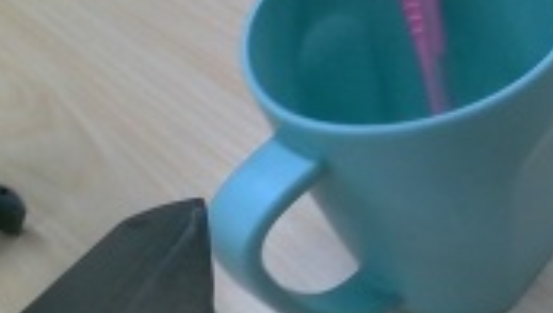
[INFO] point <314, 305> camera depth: 18.8 centimetres.
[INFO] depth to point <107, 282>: 7.9 centimetres.
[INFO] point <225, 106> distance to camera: 33.2 centimetres.
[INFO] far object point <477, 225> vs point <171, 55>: Point <171, 55>.
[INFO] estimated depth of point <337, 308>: 19.6 centimetres.
